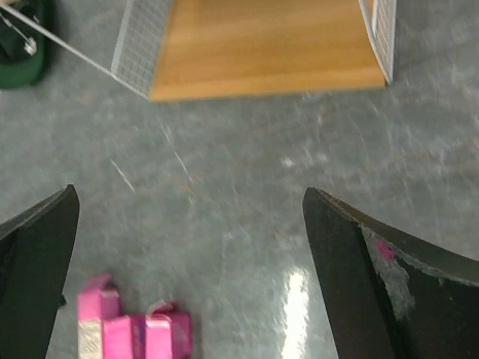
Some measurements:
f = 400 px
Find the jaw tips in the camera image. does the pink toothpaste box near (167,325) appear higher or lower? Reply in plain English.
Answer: In the camera image, the pink toothpaste box near (167,325) appears lower than the jaw tips.
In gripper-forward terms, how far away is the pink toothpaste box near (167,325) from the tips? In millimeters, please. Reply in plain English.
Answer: Along where the gripper points, the separation between its tips and the pink toothpaste box near (167,325) is 38 millimeters.
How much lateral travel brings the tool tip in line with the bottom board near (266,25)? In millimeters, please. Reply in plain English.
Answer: The lateral move that lines the hand up with the bottom board near (266,25) is 88 millimeters to the right.
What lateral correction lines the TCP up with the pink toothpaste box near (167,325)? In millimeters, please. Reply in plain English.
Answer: Centering the tool tip on the pink toothpaste box near (167,325) calls for a sideways translation of 26 millimeters to the left.
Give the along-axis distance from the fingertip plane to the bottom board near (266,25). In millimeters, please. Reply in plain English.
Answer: The remaining forward travel before the fingers are even with the bottom board near (266,25) is 327 millimeters.
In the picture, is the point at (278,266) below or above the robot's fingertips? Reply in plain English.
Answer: In the picture, the point at (278,266) is below the robot's fingertips.
